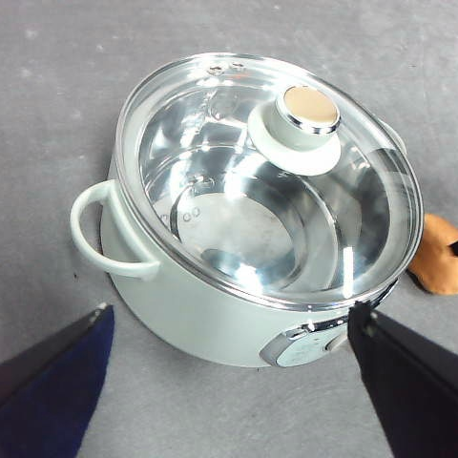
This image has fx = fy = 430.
* **gripper approach distance the lid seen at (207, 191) (mm):** 309
* **the lid side relative to gripper (left/right):** left
* **axial distance tip to the pot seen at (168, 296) (mm):** 143
* **end effector lateral offset to the potato (mm):** right 215
* **fingertip-to-pot lateral offset (mm):** left 43
* **forward gap from the gripper tips along the gripper's axis to the potato (mm):** 296
